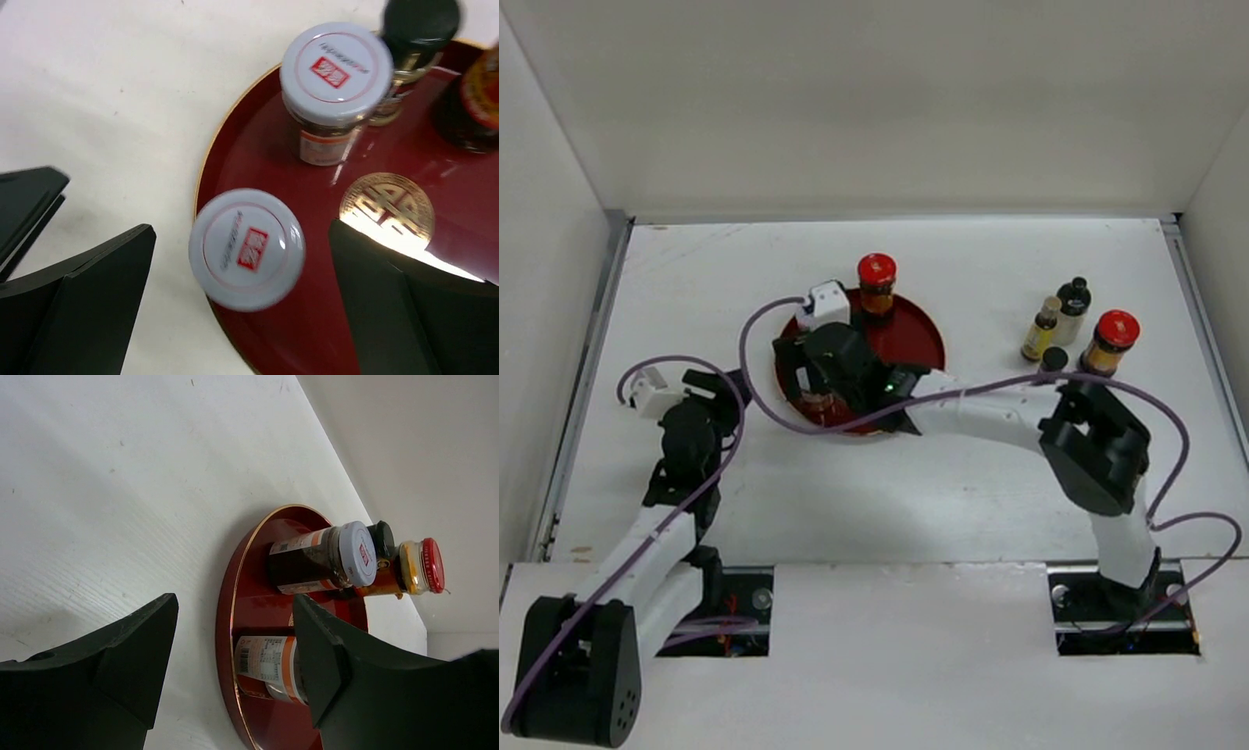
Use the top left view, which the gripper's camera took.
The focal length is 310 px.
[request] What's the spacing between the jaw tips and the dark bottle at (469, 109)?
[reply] around 18.1 cm
